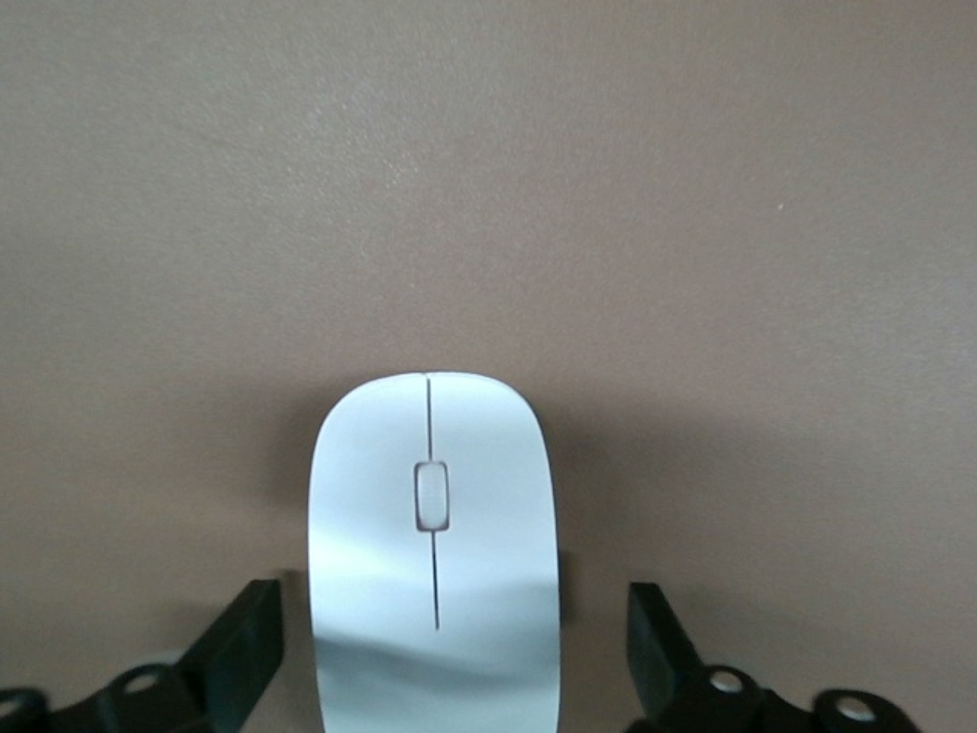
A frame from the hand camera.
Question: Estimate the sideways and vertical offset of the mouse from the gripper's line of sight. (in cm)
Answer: The offset is 0.3 centimeters to the left and 1.8 centimeters up.

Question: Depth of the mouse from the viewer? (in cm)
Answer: Close to 13.8 centimeters.

